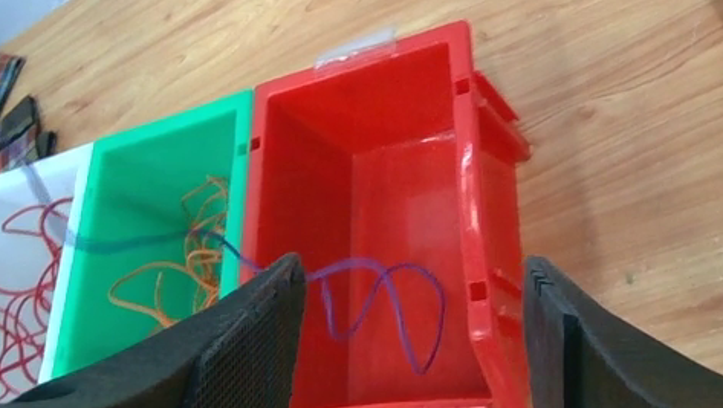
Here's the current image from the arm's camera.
Operator: Is it the case that the point at (100,207) lies farther from the camera than the point at (552,320)?
Robot: Yep
Operator: Is the separation between the point at (442,42) and the camera under 10 cm?
Robot: Nope
Operator: What's the z-distance of the point at (514,190) from the camera? Tell me briefly.
Robot: It's 32.5 cm away.
